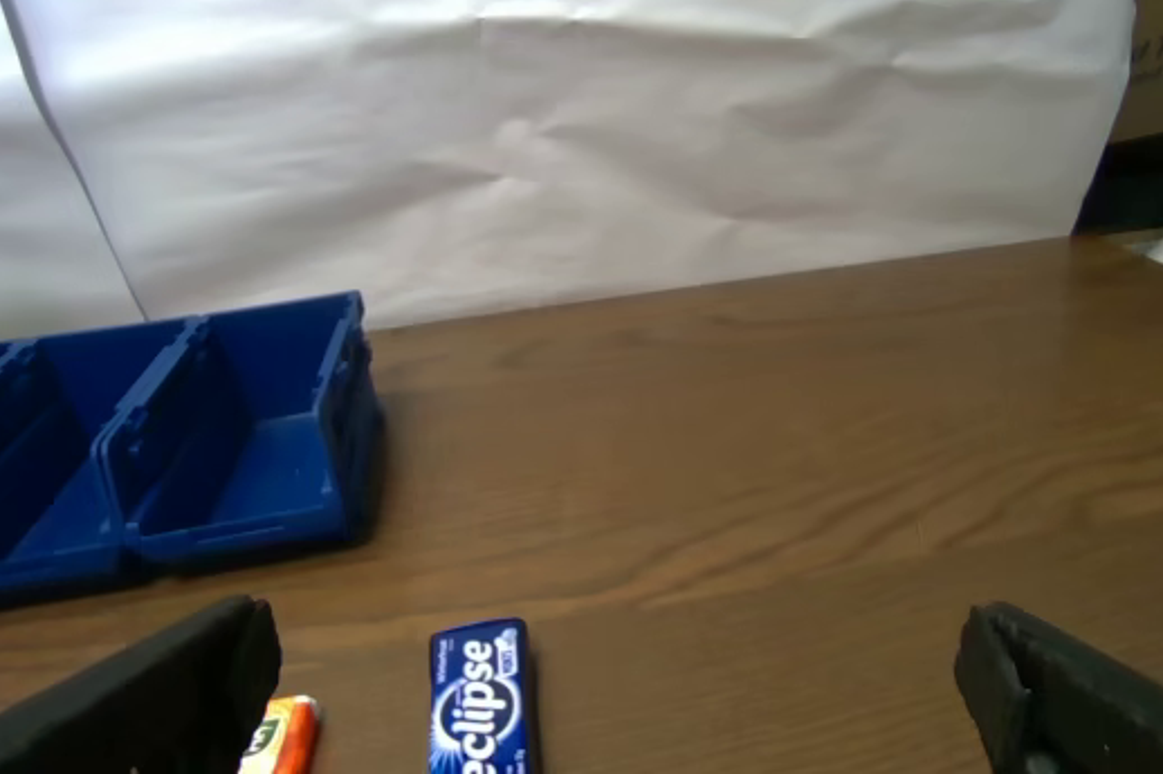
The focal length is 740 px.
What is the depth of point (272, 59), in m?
0.489
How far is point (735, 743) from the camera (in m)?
0.266
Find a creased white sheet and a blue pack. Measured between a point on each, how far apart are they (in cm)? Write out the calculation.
Creased white sheet: pixel (456, 137), depth ≈ 53.6 cm
Blue pack: pixel (481, 676), depth ≈ 27.5 cm
Offset across the image ≈ 29.5 cm
Depth offset = 53.6 - 27.5 = 26.1 cm
Distance = √(offset across the image² + depth offset²) = √(29.5² + 26.1²) = 39.4 cm
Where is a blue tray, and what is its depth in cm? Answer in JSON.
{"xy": [162, 440], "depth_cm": 37.3}
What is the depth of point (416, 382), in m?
0.528
